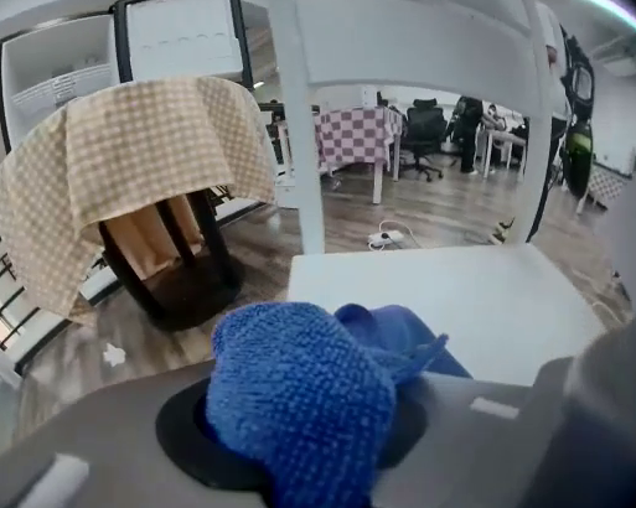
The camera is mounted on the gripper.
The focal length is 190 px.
dist the seat at pixel (x=456, y=289) to the point at (x=264, y=175)? About 488 mm
How far does the point at (x=264, y=175) lie from the point of view of this shot? About 478 mm
Which is the more faraway one, the seat at pixel (x=456, y=289) or the point at (x=450, y=322)? The seat at pixel (x=456, y=289)
Can you tell how far the point at (x=386, y=109) is from the camera? About 1153 mm
